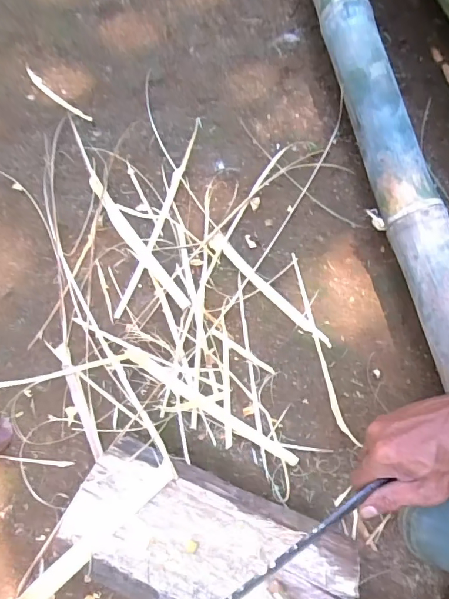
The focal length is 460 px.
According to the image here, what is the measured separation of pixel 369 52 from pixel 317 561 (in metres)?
0.660

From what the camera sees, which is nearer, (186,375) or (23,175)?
(186,375)

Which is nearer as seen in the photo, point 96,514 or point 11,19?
point 96,514

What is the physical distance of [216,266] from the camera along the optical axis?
671 millimetres

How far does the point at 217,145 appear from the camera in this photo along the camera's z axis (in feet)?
2.472

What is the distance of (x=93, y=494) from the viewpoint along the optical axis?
43.7 cm

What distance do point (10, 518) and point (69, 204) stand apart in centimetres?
43.6

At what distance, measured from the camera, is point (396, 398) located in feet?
1.969

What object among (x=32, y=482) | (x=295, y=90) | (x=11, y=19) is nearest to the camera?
(x=32, y=482)

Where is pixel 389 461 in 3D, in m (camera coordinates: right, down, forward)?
(0.128, 0.125, 0.355)

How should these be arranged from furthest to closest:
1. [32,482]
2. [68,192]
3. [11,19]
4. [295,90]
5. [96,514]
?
[11,19] > [295,90] > [68,192] > [32,482] > [96,514]

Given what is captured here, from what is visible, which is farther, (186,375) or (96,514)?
(186,375)

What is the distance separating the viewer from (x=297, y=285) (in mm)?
663

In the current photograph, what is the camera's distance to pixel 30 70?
2.769 ft

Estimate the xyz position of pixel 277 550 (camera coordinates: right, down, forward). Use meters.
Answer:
(0.048, 0.227, 0.416)

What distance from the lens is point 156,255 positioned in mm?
674

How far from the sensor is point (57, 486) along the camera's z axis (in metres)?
0.566

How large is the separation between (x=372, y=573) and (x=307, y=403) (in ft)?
0.653

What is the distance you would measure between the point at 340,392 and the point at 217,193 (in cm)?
34.9

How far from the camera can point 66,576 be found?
1.379 feet

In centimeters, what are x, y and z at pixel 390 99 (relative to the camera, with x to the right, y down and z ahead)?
(22.8, -27.4, 63.0)

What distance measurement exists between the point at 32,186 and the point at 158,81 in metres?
0.309

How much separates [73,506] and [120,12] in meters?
0.911
